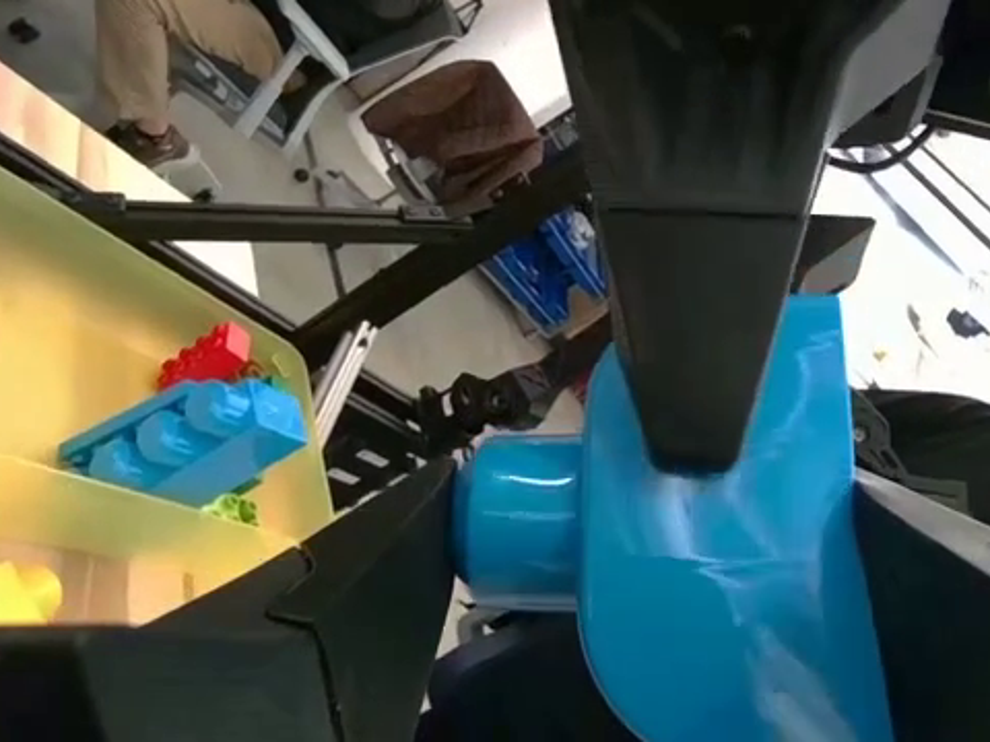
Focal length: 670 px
Input: To pass between the blue block at (x=196, y=440) and the yellow block at (x=5, y=596) without going around either, which side of the yellow block at (x=5, y=596) should the fingers skim past, left or right?
Output: right
Input: If this photo were mirrored top-to-bottom, would the blue block at (x=196, y=440) appear on the right or left of the yellow block at (x=5, y=596)?
Output: right
Input: If the photo is trimmed a little at a time from the top, which of the yellow block at (x=5, y=596) or the blue block at (x=196, y=440) gets cut off first?
Output: the blue block
Input: With y pointing up, when moving the mouse from the blue block at (x=196, y=440) to the yellow block at (x=5, y=596), is the vertical offset positive or negative?
Output: negative
